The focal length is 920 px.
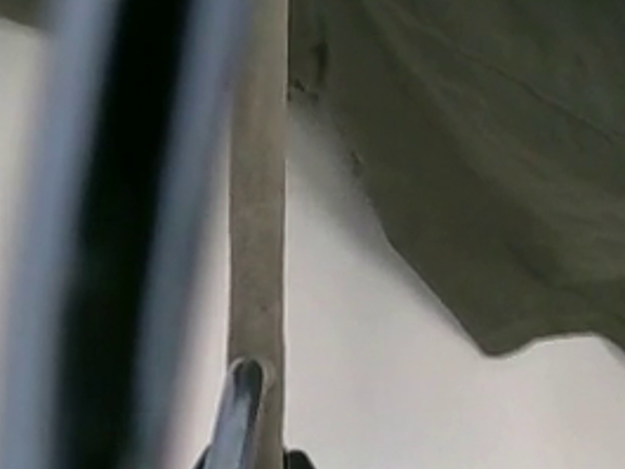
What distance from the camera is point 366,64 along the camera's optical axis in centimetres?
40.2

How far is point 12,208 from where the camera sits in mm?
515

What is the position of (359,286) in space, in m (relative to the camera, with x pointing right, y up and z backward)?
(0.027, -0.030, -0.529)

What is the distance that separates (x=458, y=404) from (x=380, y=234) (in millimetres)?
108

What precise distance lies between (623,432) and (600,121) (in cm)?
24.7

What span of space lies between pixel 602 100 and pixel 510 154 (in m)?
0.06

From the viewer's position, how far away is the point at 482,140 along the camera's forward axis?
39.4 centimetres

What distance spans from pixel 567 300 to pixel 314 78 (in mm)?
188

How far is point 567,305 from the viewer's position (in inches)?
20.06

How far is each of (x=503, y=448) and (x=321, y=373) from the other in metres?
0.11

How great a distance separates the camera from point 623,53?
31.7 centimetres

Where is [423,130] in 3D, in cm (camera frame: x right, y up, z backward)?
(4.8, 4.5, -41.5)

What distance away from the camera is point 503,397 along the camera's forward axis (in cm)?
51.9

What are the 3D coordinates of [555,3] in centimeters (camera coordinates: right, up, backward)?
(7.9, 7.5, -31.5)

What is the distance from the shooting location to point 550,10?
0.32 meters

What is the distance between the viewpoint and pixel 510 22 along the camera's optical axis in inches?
13.10

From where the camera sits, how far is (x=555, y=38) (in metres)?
0.33
